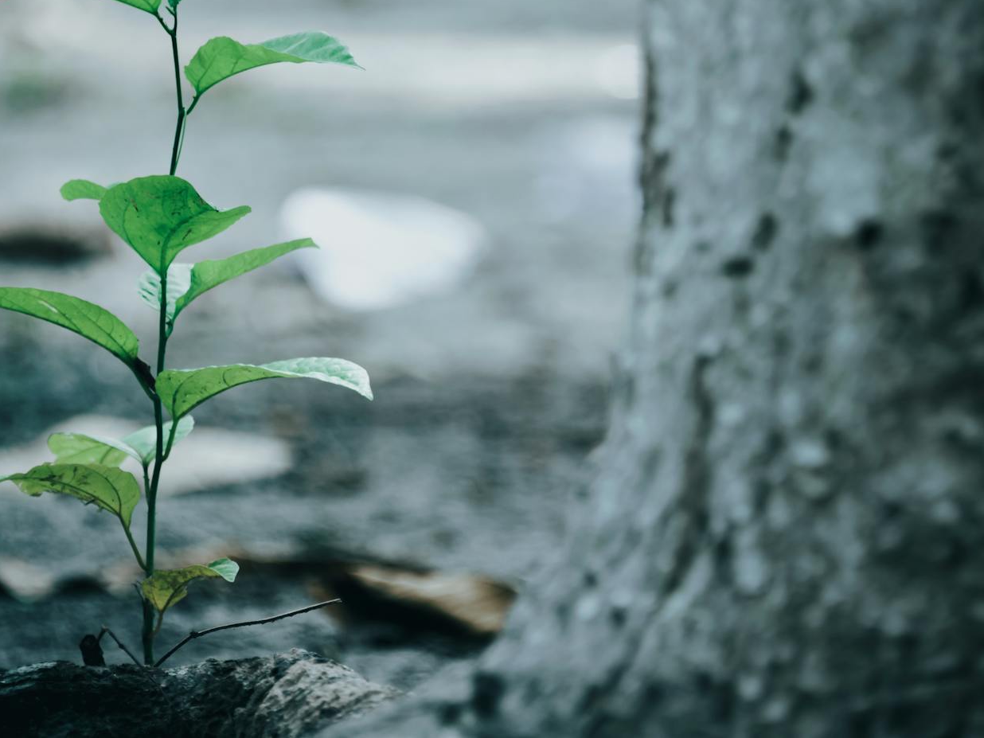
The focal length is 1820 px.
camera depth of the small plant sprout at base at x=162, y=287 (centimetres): 51.6
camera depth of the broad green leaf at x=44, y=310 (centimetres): 51.3
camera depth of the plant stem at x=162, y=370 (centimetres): 52.9
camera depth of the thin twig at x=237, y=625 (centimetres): 53.6
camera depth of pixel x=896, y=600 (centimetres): 42.3
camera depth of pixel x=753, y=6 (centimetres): 43.8
